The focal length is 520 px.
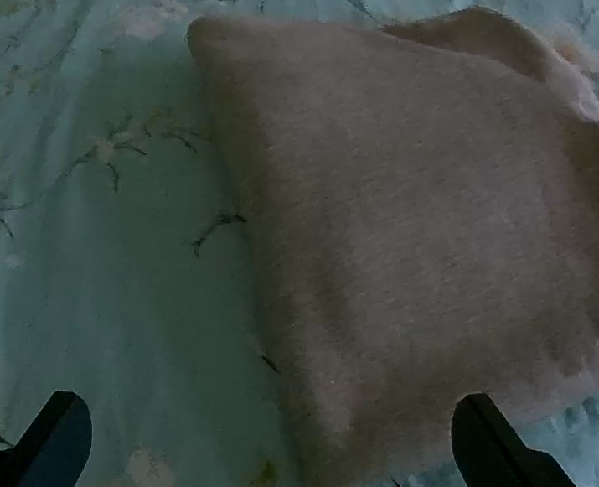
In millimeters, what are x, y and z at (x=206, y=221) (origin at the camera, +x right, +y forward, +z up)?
(-54, 298, 13)

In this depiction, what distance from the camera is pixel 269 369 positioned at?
237 mm

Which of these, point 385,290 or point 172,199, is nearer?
point 385,290

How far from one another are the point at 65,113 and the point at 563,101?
36.0cm

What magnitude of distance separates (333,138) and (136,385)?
0.516 feet

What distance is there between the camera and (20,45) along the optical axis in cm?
44.7

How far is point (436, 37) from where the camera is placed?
0.344m

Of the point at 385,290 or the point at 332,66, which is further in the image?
the point at 332,66

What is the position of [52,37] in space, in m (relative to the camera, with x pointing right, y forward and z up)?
(-0.245, 0.447, 0.209)

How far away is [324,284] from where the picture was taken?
8.62 inches

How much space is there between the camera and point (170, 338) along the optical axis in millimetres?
252

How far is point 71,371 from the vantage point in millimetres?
243

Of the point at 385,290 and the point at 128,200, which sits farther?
the point at 128,200

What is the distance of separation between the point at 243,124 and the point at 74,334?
0.483ft

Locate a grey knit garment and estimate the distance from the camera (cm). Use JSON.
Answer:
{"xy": [439, 215], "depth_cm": 22.4}

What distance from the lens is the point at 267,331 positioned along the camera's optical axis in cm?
25.1

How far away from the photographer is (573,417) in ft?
0.680

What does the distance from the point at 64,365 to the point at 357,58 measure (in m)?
0.244
